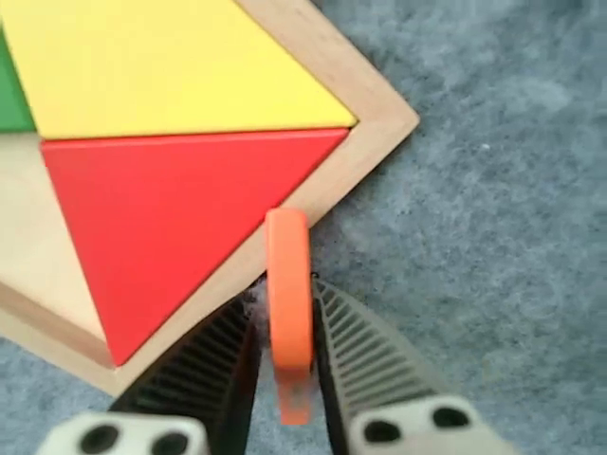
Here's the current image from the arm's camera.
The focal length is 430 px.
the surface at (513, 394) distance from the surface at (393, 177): 0.09 m
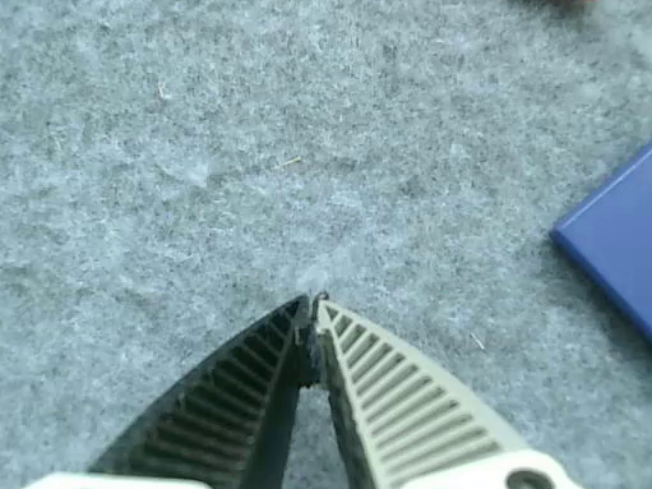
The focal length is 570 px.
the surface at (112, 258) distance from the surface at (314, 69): 0.07 m
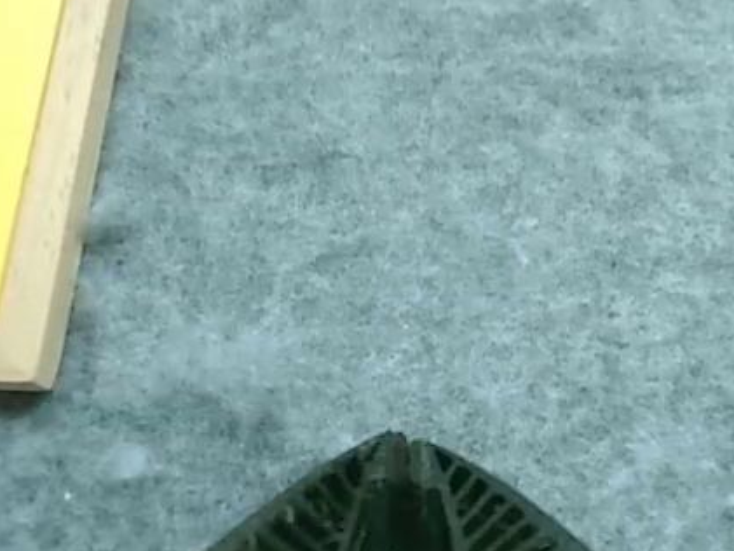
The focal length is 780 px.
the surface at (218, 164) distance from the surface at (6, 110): 0.04 m
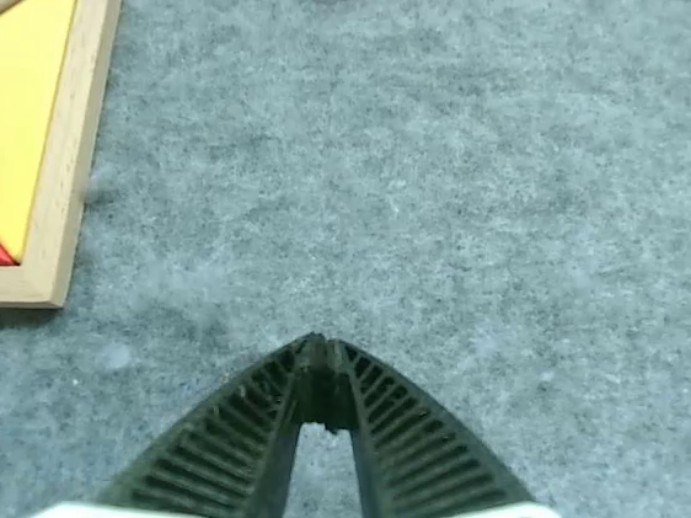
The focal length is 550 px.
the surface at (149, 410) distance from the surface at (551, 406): 0.11 m
